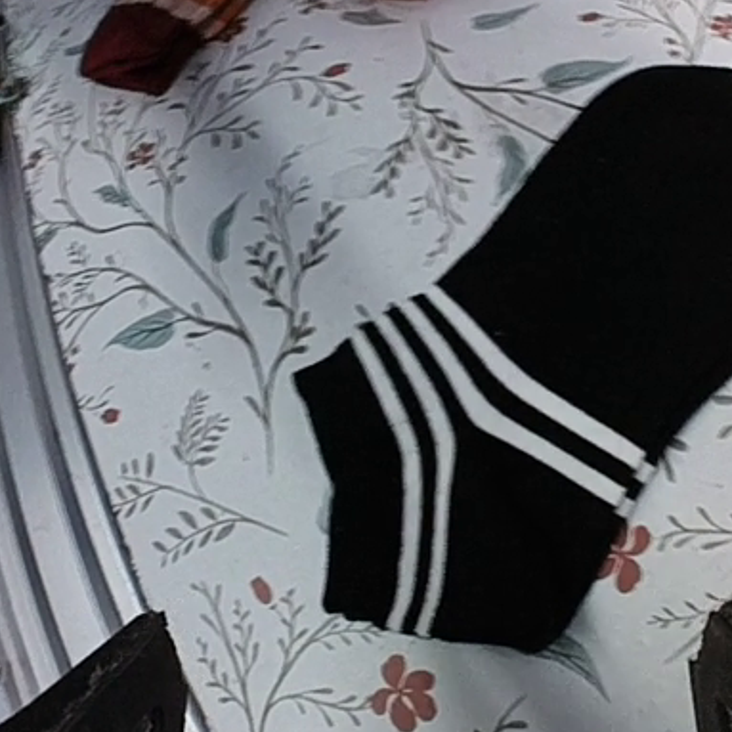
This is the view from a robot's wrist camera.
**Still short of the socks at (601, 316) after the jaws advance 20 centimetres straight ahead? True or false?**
false

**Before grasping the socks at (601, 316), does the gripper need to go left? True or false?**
false

